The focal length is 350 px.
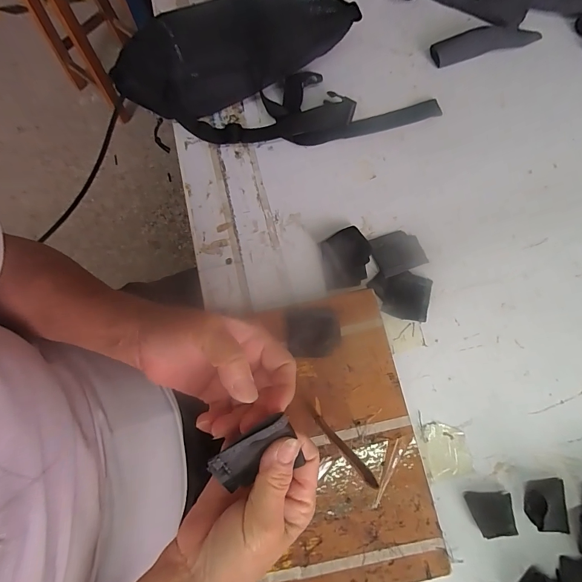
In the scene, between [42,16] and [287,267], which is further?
[42,16]

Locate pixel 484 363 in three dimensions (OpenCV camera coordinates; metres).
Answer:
(0.206, 0.077, 0.370)

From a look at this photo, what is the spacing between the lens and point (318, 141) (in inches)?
16.94

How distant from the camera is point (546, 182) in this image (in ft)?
1.38

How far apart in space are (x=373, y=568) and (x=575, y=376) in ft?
0.93

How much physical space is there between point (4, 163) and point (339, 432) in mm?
1765

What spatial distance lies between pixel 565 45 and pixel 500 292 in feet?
1.20

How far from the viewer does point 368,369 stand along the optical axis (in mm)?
358

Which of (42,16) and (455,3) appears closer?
(455,3)

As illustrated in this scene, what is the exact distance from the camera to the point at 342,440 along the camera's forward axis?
343 mm

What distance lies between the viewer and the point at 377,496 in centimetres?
32.9

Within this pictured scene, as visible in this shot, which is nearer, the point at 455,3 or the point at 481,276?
the point at 481,276

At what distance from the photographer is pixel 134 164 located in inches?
52.17

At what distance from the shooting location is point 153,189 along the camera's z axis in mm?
1285

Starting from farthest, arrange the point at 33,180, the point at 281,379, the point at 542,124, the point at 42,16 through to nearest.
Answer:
the point at 33,180 > the point at 42,16 > the point at 542,124 > the point at 281,379

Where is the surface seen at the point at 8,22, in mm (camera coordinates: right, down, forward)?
(-1316, -1251, 1615)

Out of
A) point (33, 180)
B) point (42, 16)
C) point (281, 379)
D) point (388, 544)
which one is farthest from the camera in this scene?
point (33, 180)

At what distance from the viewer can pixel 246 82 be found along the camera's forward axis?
41.0 centimetres

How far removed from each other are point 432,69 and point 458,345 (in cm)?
36.1

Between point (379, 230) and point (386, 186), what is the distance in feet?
0.19

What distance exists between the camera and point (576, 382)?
366mm

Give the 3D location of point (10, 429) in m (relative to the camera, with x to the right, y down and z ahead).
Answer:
(-0.182, 0.090, 0.226)

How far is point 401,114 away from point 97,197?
1207mm
